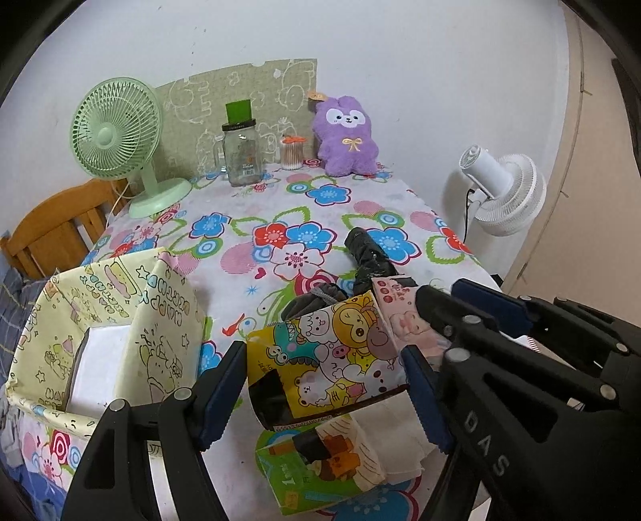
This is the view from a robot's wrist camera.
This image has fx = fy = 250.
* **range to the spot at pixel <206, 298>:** 0.262 m
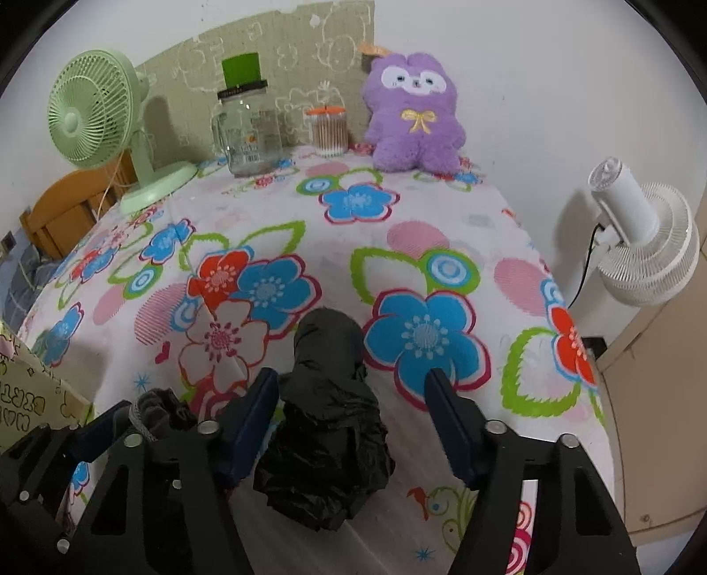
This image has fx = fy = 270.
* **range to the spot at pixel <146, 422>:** 0.090 m
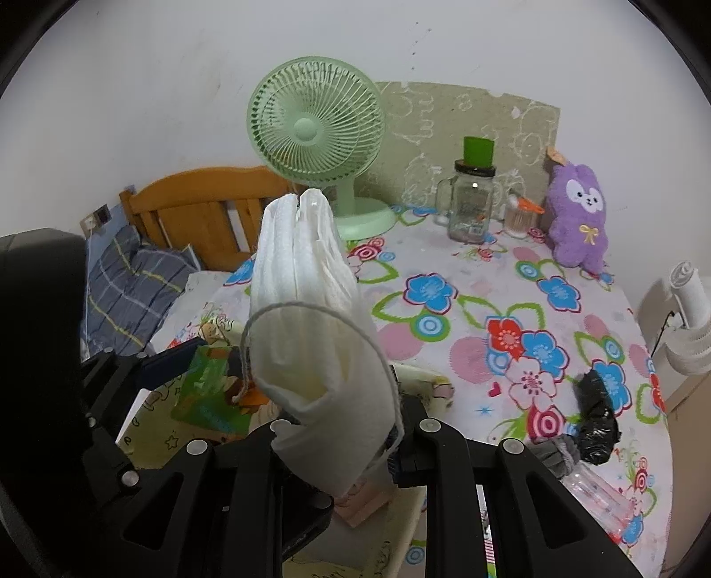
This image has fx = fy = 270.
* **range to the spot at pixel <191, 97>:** 0.514 m
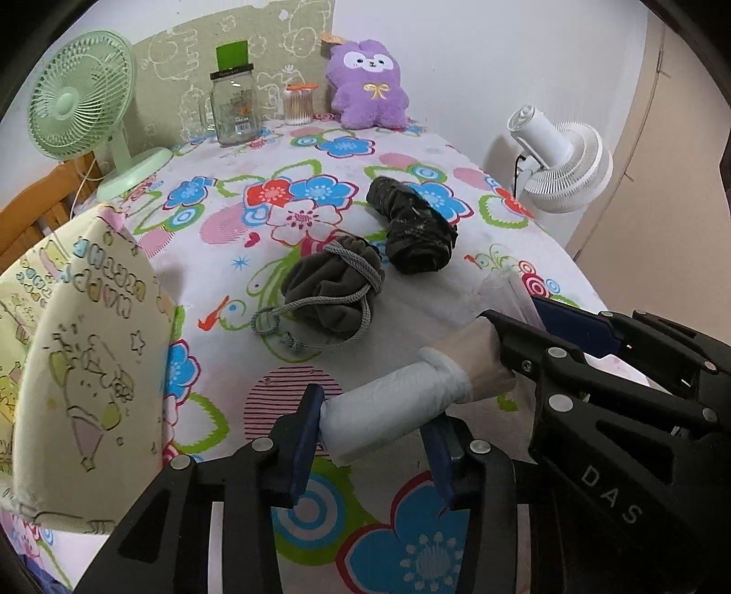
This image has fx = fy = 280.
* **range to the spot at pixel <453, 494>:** 0.063 m
